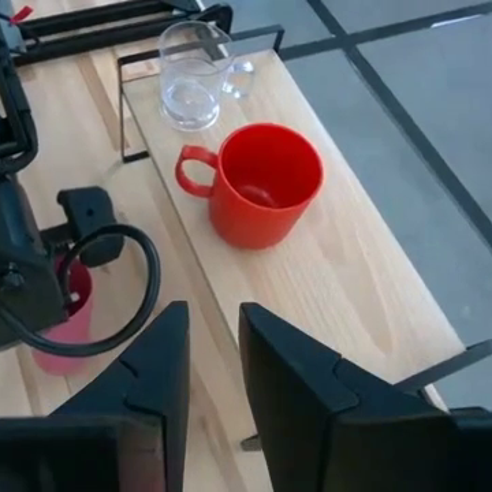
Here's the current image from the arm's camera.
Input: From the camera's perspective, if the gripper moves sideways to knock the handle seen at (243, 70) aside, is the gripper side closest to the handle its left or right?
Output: right
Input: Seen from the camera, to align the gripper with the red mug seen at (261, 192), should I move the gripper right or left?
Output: right
